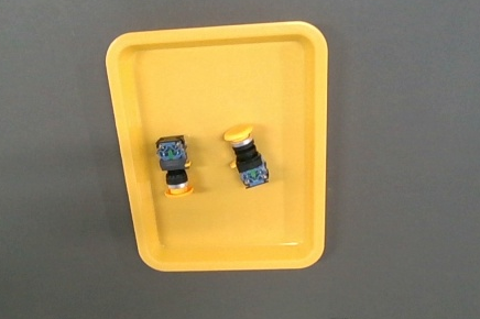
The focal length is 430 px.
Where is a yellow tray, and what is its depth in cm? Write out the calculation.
Position in the image: (193, 81)
Endpoints: (215, 28), (224, 269)
Size in pixels = √((224 − 215)² + (269 − 28)²) = 241 px
Real size ≈ 33.2 cm
Distance = focal length × real size ÷ size in pixels = 430 × 33.2 ÷ 241 = 59.2 cm
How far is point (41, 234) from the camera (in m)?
0.656
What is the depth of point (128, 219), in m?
0.634
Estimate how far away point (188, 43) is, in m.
0.512
